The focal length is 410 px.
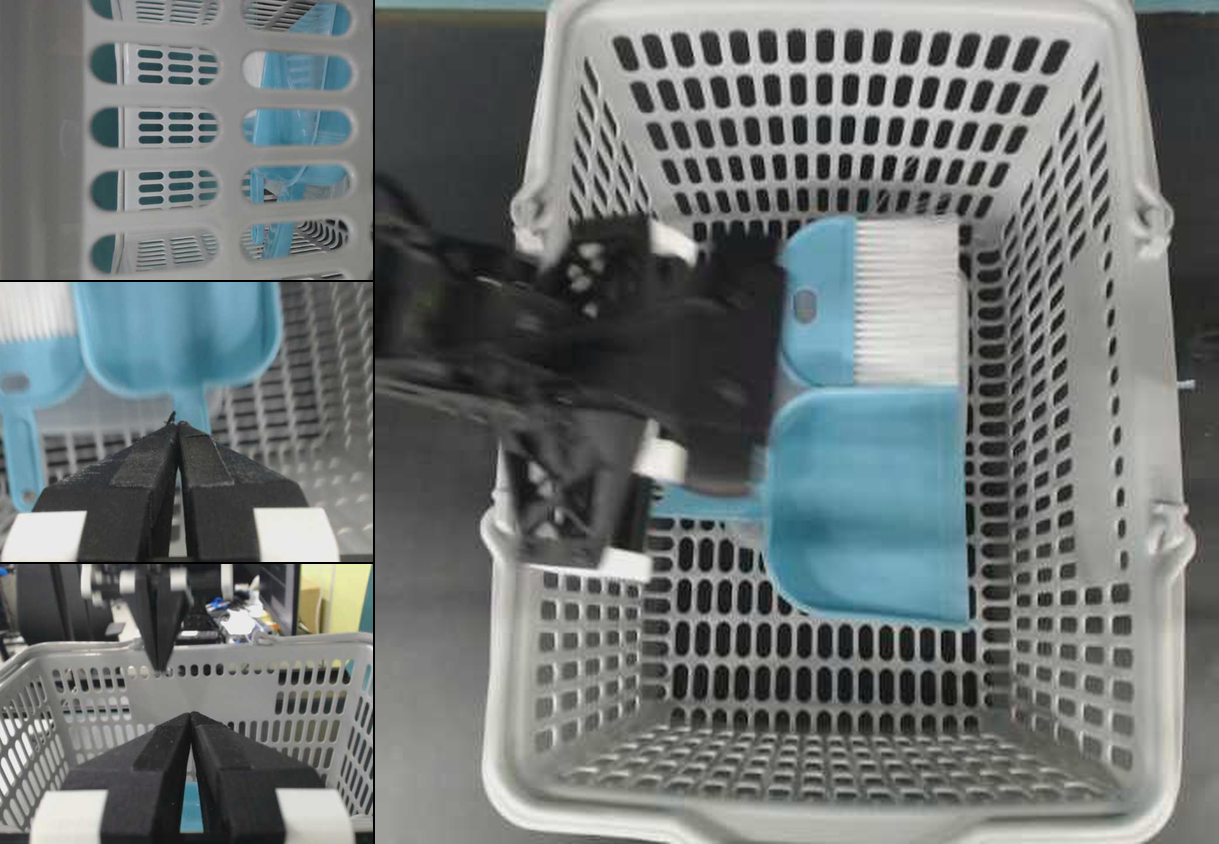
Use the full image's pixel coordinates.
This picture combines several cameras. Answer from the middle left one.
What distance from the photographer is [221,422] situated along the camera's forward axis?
1.178ft

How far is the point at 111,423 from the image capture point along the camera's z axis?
339 millimetres

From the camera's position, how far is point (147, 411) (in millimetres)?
337

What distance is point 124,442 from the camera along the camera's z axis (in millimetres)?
341

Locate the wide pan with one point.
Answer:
(175, 326)
